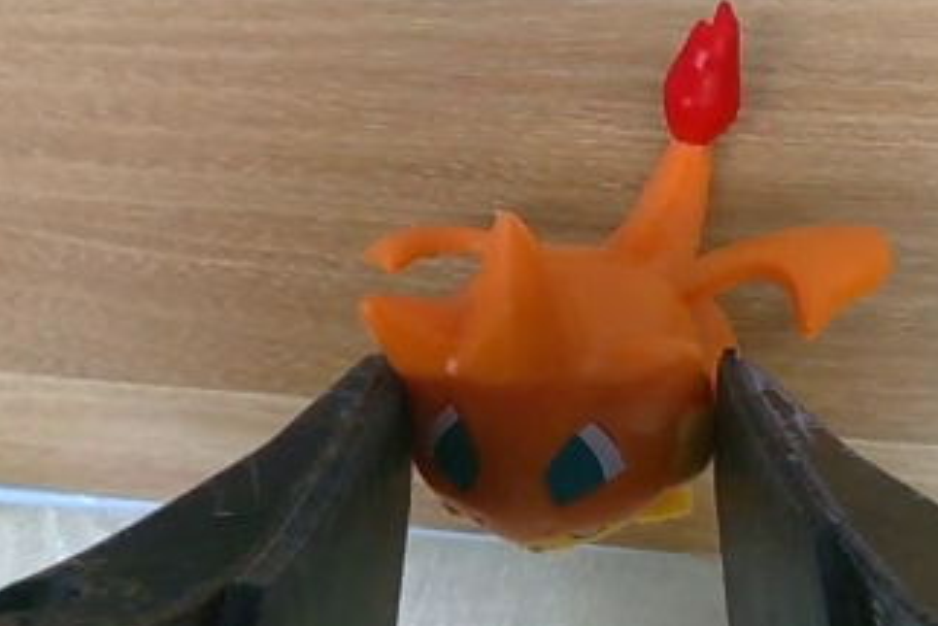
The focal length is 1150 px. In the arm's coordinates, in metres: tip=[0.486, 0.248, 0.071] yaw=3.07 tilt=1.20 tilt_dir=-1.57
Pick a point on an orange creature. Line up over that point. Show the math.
Orange creature: at (560, 379)
Spot straight below the gripper: (563, 382)
Gap right in the image ≈ 0.005 m
Gap up in the image ≈ -0.004 m
Image right, in the arm's axes = (cos(yaw), sin(yaw)) = (cos(3.07), sin(3.07)) = (-0.997, 0.072)
Image up, in the arm's axes = (-sin(yaw), cos(yaw)) = (-0.072, -0.997)
Move = gap right * image right + gap up * image up = 0.005 * (-0.997, 0.072) + (-0.004) * (-0.072, -0.997) = (-0.005, 0.004) m
New position = tip + move = (0.486, 0.248) + (-0.005, 0.004) = (0.481, 0.252) m
Distance to move = sqrt((-0.005)^2 + 0.004^2) = 0.006 m
Lined up to begin with (within 0.02 m)? 0.006 < 0.02, so yes
